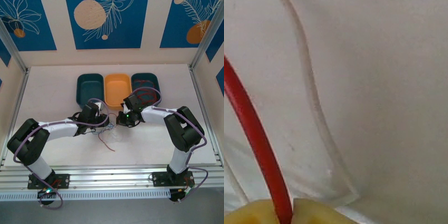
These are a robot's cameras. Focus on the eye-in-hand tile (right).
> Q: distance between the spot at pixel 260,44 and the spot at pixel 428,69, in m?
It comes to 0.039 metres.
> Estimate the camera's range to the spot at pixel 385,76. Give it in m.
Close to 0.089 metres.
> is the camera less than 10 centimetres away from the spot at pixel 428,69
Yes
